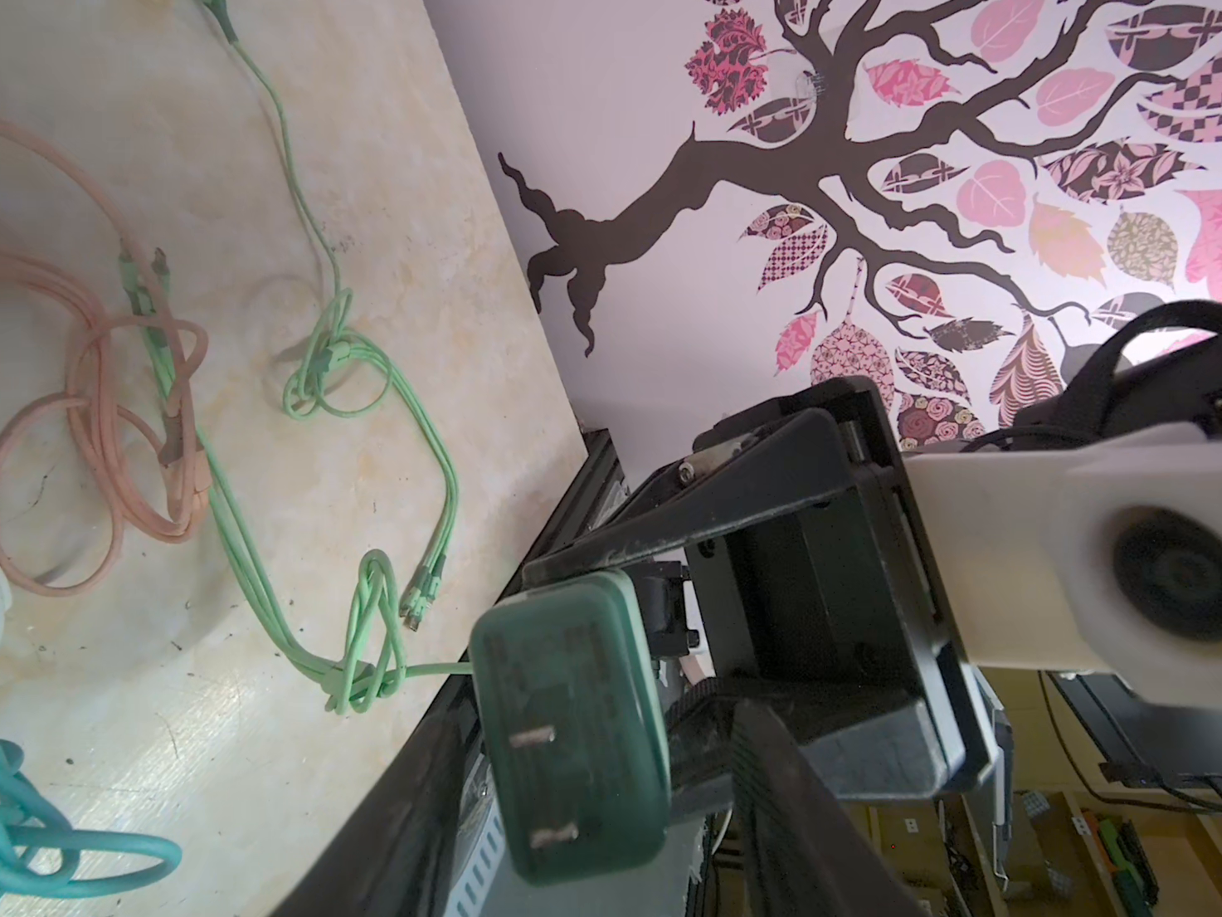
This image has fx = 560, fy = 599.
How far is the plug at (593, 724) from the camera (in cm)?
9.1
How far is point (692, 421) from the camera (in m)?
0.74
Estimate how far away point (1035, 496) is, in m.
0.12
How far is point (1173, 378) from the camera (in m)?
0.15
